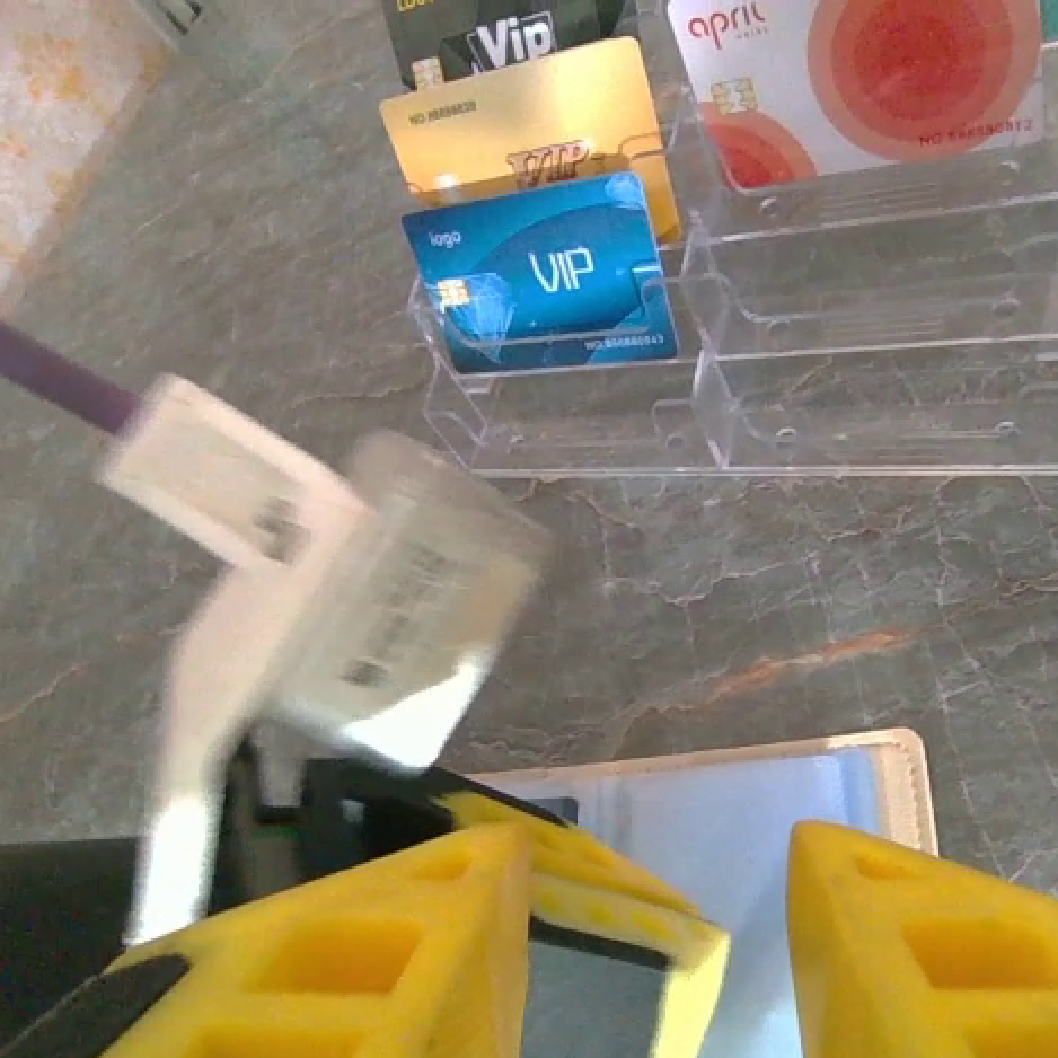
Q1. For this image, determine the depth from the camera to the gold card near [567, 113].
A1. The depth is 0.244 m.

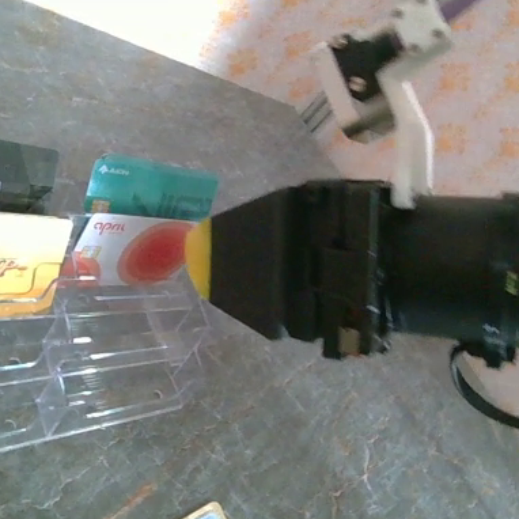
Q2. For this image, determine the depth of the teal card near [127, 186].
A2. The depth is 0.301 m.

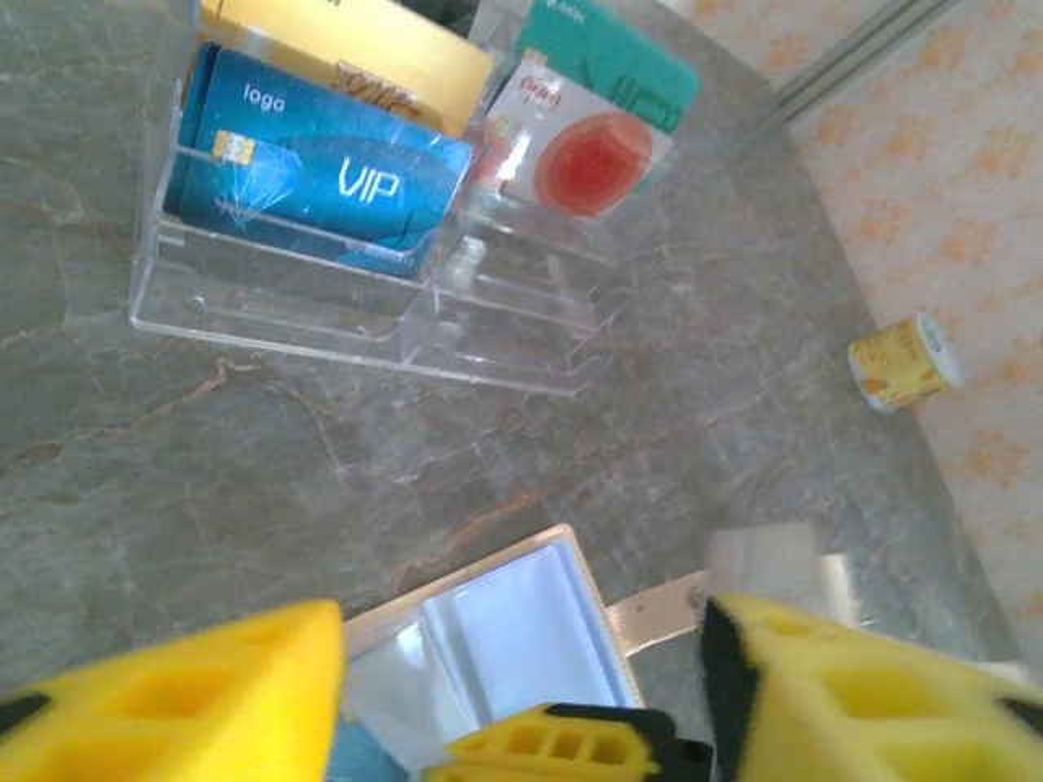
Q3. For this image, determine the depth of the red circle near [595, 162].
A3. The depth is 0.270 m.

